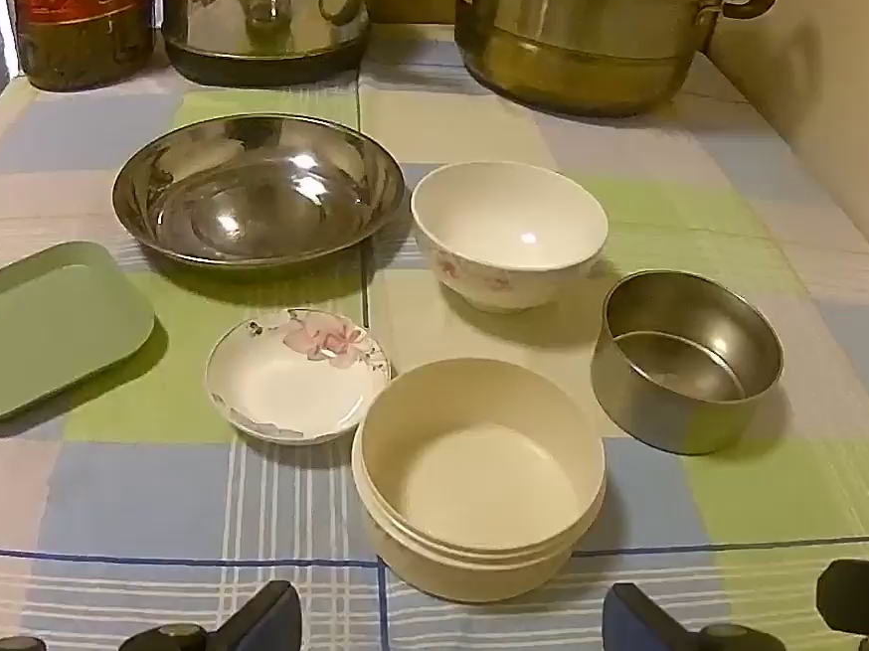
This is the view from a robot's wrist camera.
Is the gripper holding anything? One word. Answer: No
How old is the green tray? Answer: Can't tell from the photo
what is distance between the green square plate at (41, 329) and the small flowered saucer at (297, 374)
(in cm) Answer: 17.6cm
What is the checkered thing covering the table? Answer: A tablecloth
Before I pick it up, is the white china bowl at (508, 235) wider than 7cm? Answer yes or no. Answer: yes
